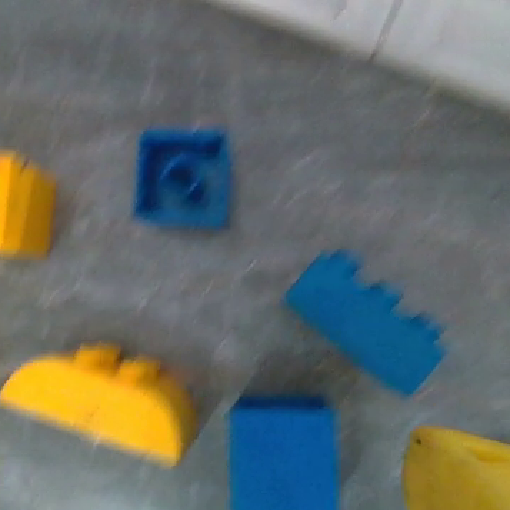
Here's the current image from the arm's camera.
What is the current distance between the fingertips and the blue brick @ column 283, row 470?
a: 261mm
b: 149mm
c: 85mm
d: 458mm
=> c: 85mm
